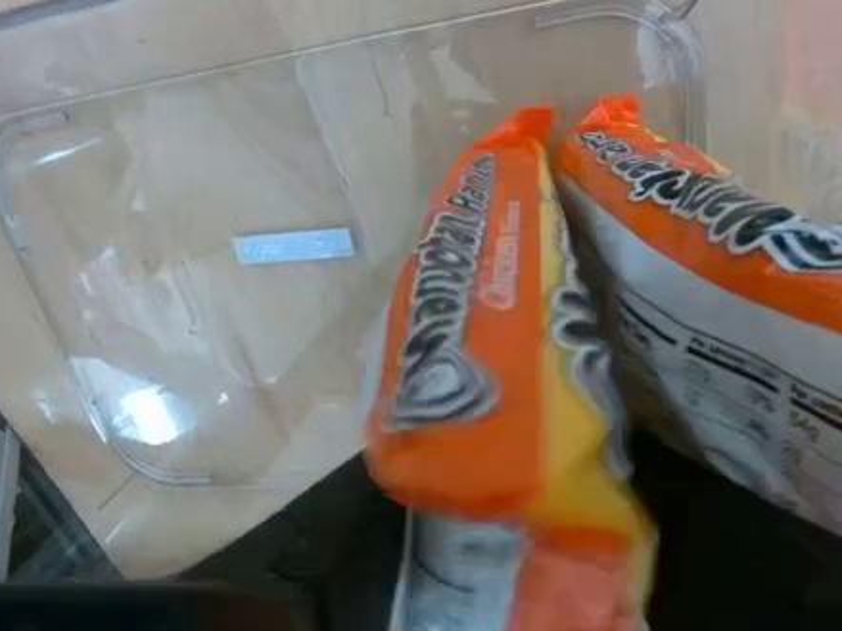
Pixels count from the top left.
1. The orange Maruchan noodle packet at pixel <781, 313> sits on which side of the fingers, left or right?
Right.
